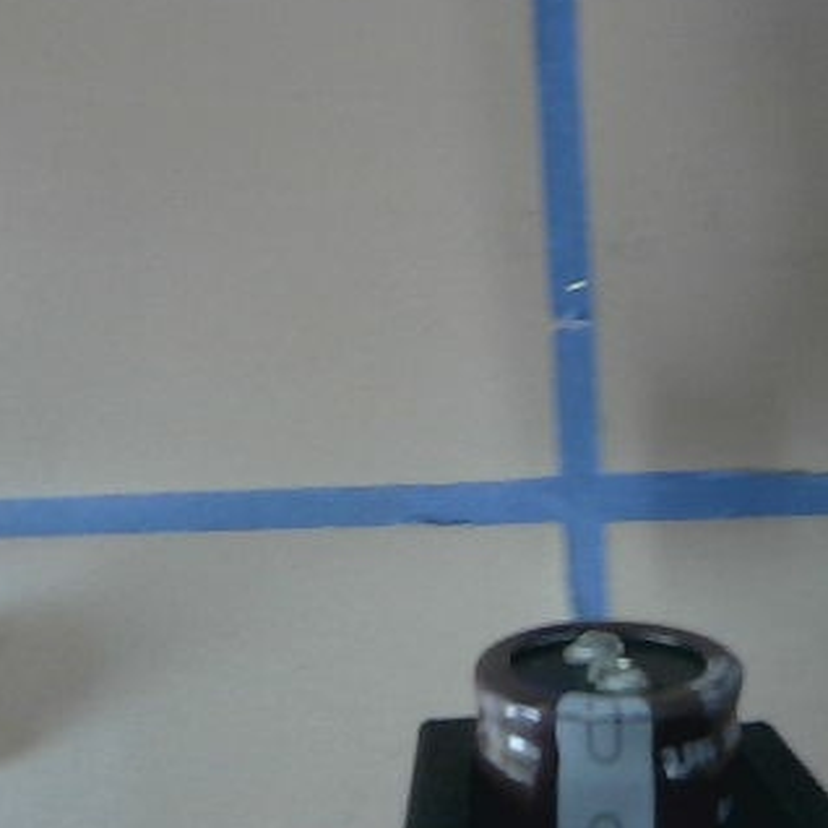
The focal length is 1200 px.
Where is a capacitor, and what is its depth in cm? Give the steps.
Position in the image: (607, 719)
Endpoints: (475, 800), (732, 805)
Apparent size = sqrt((732 - 475)^2 + (805 - 800)^2) = 257 px
Actual size: about 2.8 cm
Depth = focal length * actual size / apparent size = 1200 * 2.8 / 257 = 13.1 cm
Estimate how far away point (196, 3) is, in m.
0.287
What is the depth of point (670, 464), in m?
0.269
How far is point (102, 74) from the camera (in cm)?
29.3
